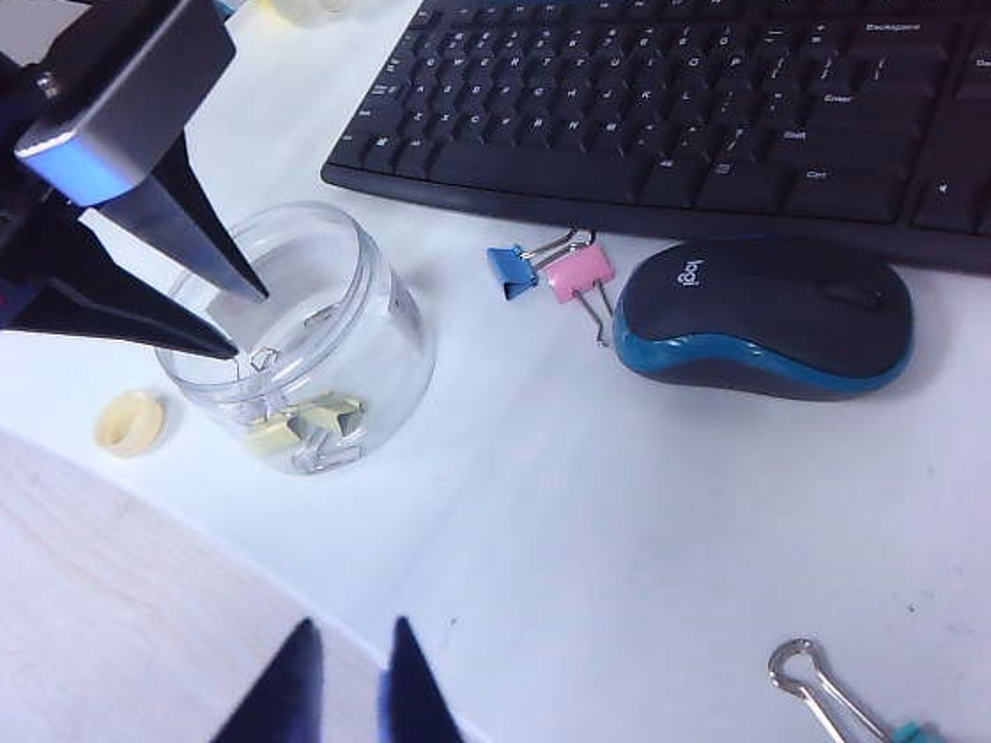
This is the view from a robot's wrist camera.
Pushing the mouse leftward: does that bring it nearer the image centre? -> yes
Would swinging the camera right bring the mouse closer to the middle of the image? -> yes
